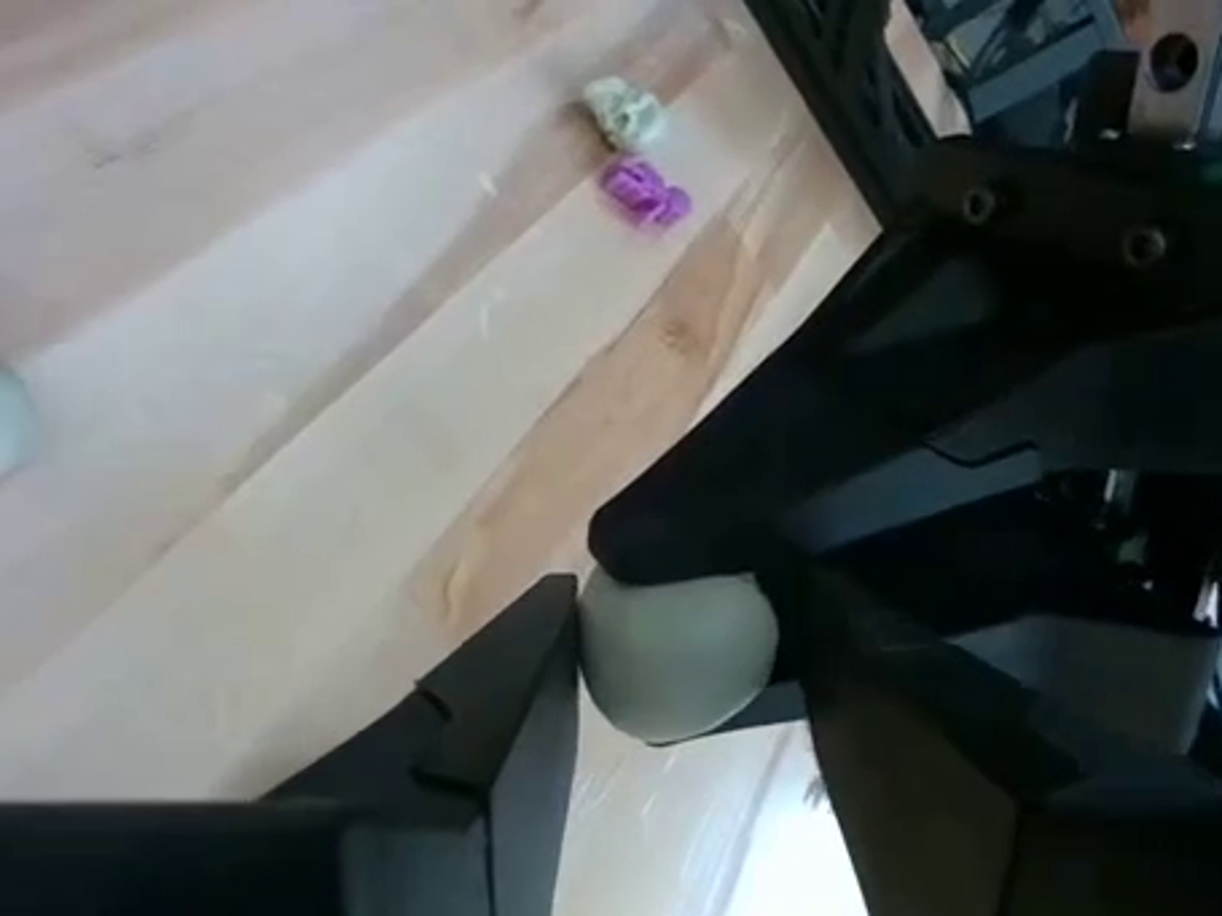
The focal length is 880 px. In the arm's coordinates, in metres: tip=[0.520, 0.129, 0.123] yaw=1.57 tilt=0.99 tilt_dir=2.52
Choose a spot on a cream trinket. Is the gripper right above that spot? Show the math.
Cream trinket: at (675, 654)
Going straight down, the gripper lands at: (714, 627)
Gap right in the image ≈ -0.011 m
Gap up in the image ≈ -0.005 m
Image right, in the arm's axes = (cos(yaw), sin(yaw)) = (cos(1.57), sin(1.57)) = (0.001, 1.000)
Image up, in the arm's axes = (-sin(yaw), cos(yaw)) = (-1.000, 0.001)
Move = gap right · image right + gap up · image up = -0.011 · (0.001, 1.000) + (-0.005) · (-1.000, 0.001) = (0.005, -0.011) m
Target = tip + move = (0.520, 0.129) + (0.005, -0.011) = (0.525, 0.118) m
Length of the move = √(0.005² + (-0.011)²) = 0.012 m
Lined up (within 0.02 m)? 0.012 < 0.02, so yes
